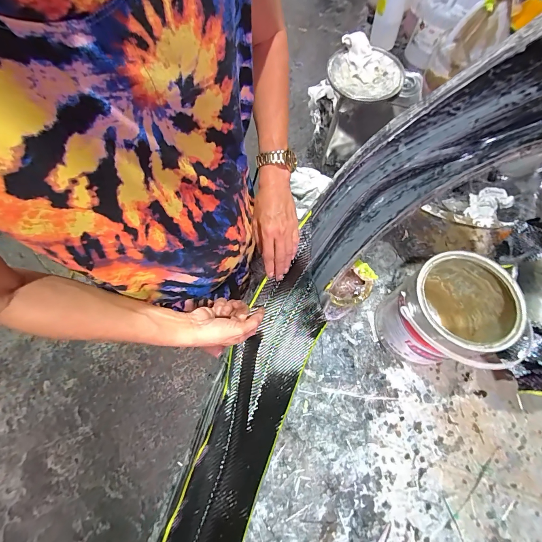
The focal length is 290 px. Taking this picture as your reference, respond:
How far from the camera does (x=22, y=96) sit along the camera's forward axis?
0.557ft

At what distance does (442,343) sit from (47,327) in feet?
1.70

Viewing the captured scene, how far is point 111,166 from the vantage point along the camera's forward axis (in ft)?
0.76

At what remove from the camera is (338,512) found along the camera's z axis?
0.51m

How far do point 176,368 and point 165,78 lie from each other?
4.281 feet

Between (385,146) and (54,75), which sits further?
(385,146)

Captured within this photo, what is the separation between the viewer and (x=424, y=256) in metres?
0.70

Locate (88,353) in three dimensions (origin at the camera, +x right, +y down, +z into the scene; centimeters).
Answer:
(-87.4, 39.4, 136.8)

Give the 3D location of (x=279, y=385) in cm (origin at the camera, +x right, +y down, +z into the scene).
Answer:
(1.6, 20.0, 49.9)

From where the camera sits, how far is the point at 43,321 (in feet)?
1.06

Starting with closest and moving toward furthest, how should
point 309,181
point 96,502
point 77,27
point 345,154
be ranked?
1. point 77,27
2. point 309,181
3. point 345,154
4. point 96,502

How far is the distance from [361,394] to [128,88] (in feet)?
2.00

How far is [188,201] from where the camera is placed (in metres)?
0.33

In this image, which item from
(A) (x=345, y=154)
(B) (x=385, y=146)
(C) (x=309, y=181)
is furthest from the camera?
(A) (x=345, y=154)

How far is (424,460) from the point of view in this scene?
54.1 cm

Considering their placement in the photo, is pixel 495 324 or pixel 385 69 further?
pixel 385 69

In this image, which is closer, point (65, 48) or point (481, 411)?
point (65, 48)

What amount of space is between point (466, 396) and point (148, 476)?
4.009 ft

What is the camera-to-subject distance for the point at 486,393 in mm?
576

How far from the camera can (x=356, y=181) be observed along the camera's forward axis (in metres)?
0.52

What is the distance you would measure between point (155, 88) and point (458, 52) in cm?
83.3

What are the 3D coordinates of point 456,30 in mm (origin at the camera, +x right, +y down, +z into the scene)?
(449, -584, 690)

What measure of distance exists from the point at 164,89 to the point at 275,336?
0.40 metres
